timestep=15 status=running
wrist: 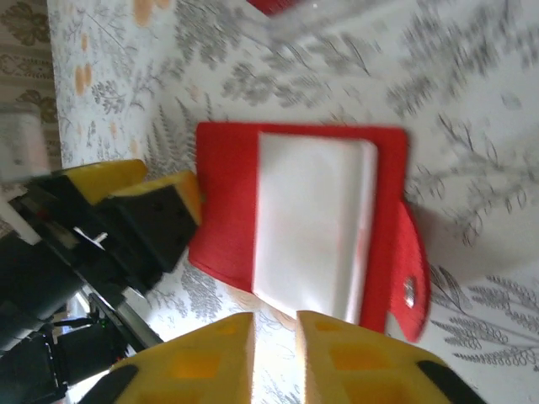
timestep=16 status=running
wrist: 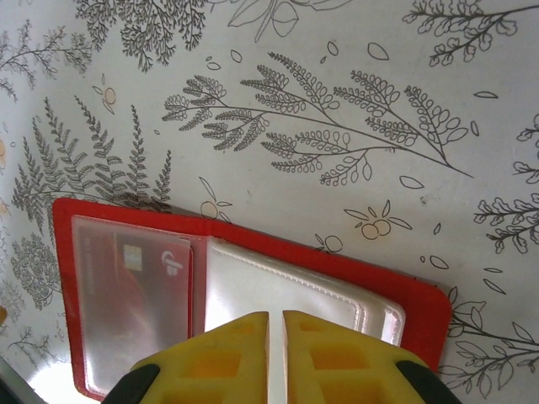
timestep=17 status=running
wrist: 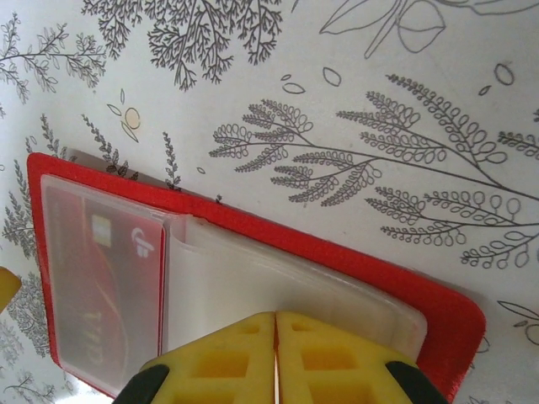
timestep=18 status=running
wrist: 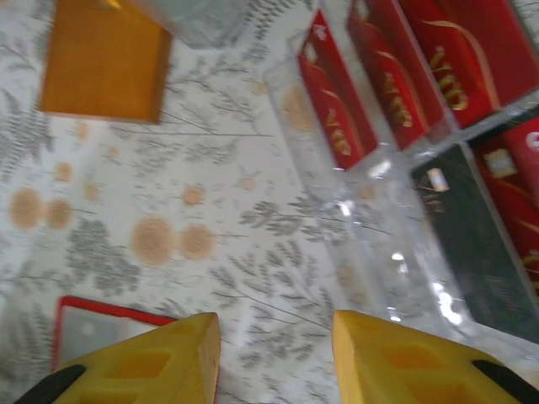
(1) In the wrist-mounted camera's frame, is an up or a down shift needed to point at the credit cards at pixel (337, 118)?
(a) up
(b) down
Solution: a
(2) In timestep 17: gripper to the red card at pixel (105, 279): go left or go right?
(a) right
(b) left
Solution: b
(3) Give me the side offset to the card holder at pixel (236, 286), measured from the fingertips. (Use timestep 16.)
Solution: left 14 millimetres
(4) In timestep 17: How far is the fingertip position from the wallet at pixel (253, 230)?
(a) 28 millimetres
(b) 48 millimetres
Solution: a
